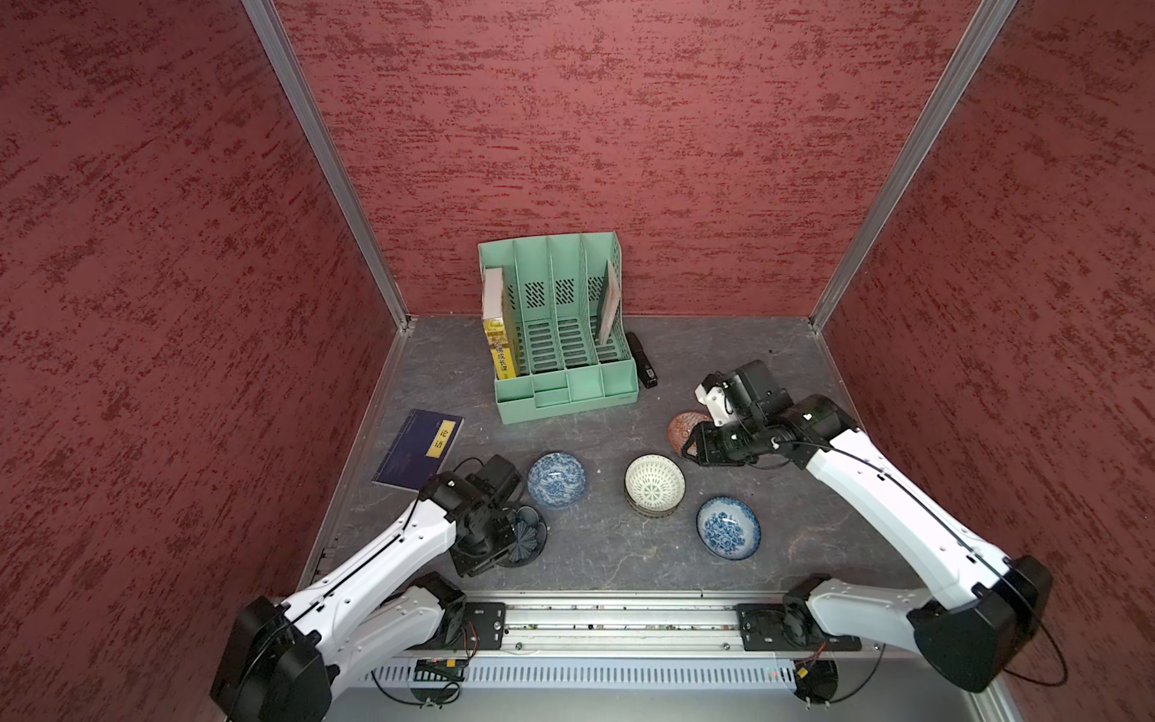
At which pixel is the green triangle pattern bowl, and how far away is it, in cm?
(654, 482), 88.4 cm
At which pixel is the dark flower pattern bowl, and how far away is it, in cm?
(528, 525), 84.4 cm
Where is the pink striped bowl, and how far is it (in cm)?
(667, 512), 81.7 cm
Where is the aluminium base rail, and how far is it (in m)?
(535, 628), 0.768 m
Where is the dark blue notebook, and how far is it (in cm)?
(423, 446), 97.2 cm
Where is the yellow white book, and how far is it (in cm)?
(492, 279), 93.3 cm
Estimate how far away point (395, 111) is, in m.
0.845
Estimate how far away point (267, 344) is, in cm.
75.8
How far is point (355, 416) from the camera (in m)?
1.041
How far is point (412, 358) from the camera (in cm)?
115.0
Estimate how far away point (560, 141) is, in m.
0.882
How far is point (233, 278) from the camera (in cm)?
68.4
